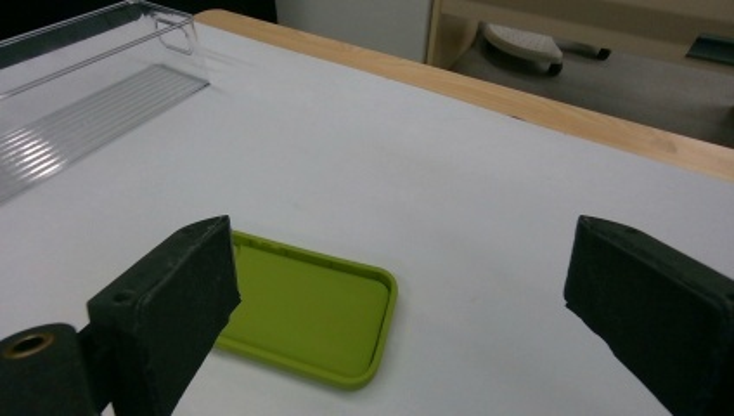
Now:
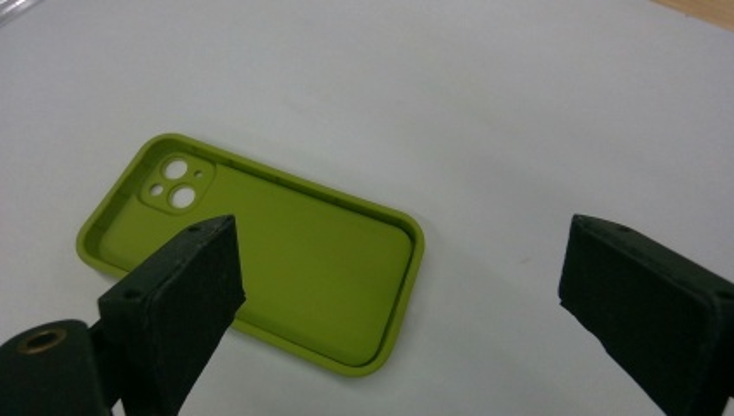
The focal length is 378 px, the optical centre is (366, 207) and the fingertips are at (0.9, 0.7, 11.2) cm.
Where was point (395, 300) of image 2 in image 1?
[379, 328]
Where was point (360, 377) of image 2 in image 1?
[354, 389]
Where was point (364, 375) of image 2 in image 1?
[357, 387]
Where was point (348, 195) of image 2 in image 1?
[339, 258]
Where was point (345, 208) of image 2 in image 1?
[337, 270]
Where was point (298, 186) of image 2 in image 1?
[302, 255]
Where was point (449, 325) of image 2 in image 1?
[423, 348]
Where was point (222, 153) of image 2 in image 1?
[243, 235]
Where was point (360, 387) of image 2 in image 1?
[354, 398]
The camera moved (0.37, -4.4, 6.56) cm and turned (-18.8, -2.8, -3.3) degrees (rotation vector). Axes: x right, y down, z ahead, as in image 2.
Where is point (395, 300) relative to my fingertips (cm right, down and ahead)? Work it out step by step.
Match in image 1: (379, 328)
Lens distortion: small
Without the rotation = (379, 328) rotated by (18.8, 2.8, 3.3) degrees = (393, 201)
Disparity in y = 201 − 300 = -99 px
Pixels from centre = 201 − 207 = -6 px
Depth = (focal length × move down − pixels from centre × move ahead) / disparity = (378 × (-4.4) − (-6) × 6.56) / (-99) = (-1663.2 − (-39.36)) / (-99) = -1623.84 / (-99) = 16.4 cm
Right of the camera = (x − centre x) × depth / focal length = (395 − 366) × 16.4 / 378 = 1.3 cm
Down from the camera = (y − centre y) × depth / focal length = (300 − 207) × 16.4 / 378 = 4.0 cm
From the fingertips = (right, down, depth) − fingertips = (1.3, 4.0, 16.4) − (0.9, 0.7, 11.2) = (0.4, 3.3, 5.2) cm
If I closed now, would that point be between the fingertips? no
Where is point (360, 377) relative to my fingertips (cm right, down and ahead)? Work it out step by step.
Match in image 1: (354, 389)
Lens distortion: small
Without the rotation = (354, 389) rotated by (18.8, 2.8, 3.3) degrees = (367, 252)
Disparity in y = 252 − 377 = -125 px
Pixels from centre = 252 − 207 = 45 px
Depth = (focal length × move down − pixels from centre × move ahead) / disparity = (378 × (-4.4) − 45 × 6.56) / (-125) = (-1663.2 − 295.2) / (-125) = -1958.4 / (-125) = 15.7 cm
Right of the camera = (x − centre x) × depth / focal length = (360 − 366) × 15.7 / 378 = -0.2 cm
Down from the camera = (y − centre y) × depth / focal length = (377 − 207) × 15.7 / 378 = 7.1 cm
From the fingertips = (right, down, depth) − fingertips = (-0.2, 7.1, 15.7) − (0.9, 0.7, 11.2) = (-1.1, 6.4, 4.5) cm
If I closed now, would that point be between the fingertips? no
